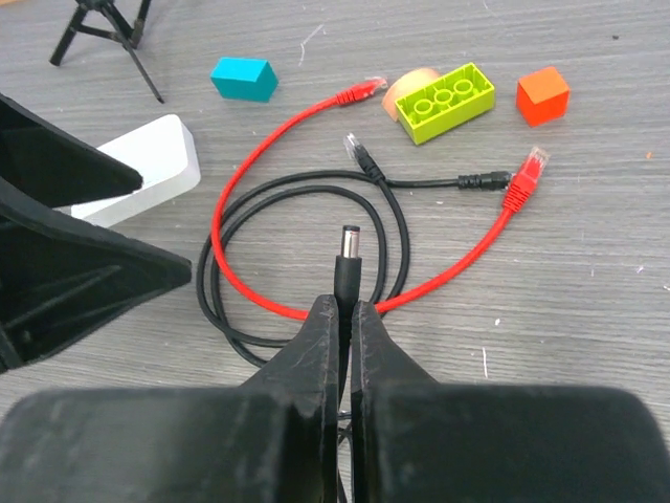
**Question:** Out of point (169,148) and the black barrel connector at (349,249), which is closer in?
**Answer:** Pretty sure it's the black barrel connector at (349,249).

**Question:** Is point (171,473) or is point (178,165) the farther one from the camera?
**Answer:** Point (178,165) is deeper.

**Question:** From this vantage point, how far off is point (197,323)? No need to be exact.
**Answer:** It's about 32 centimetres away.

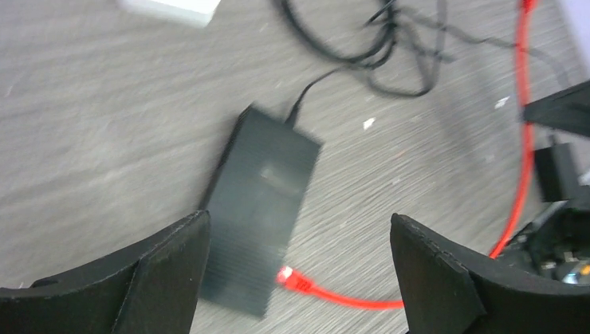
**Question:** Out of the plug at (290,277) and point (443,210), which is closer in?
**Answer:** Pretty sure it's the plug at (290,277).

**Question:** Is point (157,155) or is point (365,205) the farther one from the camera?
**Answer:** Point (365,205) is deeper.

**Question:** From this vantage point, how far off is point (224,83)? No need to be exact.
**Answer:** It's about 28 centimetres away.

